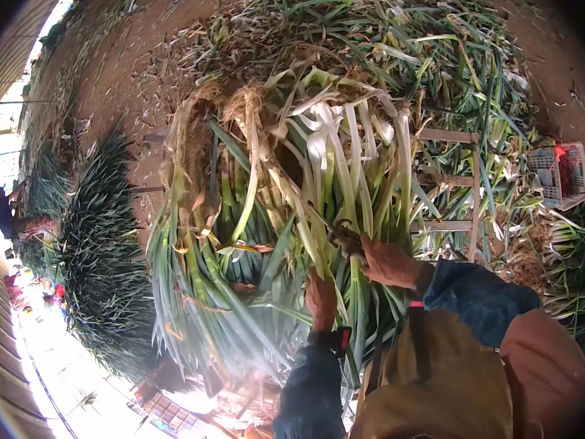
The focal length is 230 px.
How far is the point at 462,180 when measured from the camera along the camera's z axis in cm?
65.0

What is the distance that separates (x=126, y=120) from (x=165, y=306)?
1.624 metres

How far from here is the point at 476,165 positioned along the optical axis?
24.46 inches

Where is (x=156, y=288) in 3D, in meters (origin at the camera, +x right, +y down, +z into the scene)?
(-0.382, 0.192, 0.530)

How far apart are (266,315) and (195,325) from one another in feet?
0.733

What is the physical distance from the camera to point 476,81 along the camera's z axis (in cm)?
64.2

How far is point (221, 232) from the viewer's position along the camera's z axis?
594mm

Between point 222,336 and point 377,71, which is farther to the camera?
point 377,71

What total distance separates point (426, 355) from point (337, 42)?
114.0cm

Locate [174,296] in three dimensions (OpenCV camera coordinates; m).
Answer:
(-0.354, 0.228, 0.580)

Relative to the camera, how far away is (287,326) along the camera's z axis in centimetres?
67.5

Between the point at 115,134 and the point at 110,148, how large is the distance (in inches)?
5.10

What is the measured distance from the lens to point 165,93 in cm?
121.1

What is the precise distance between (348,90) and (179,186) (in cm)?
57.0

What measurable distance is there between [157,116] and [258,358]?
62.09 inches

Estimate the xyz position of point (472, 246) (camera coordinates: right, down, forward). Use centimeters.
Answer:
(71.2, 10.1, 67.3)

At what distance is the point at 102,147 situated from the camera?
56.19 inches

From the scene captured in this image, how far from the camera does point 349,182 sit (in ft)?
1.852

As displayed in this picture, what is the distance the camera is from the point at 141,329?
4.153 feet
